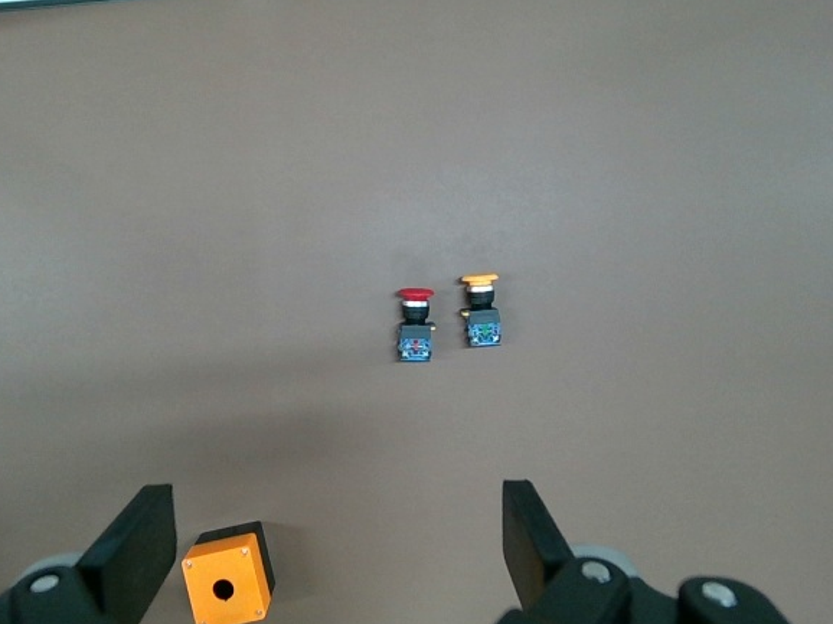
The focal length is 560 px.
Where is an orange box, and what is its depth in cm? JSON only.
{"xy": [229, 577], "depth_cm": 56.4}
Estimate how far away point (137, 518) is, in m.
0.13
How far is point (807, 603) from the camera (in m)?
0.63
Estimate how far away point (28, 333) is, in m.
0.62
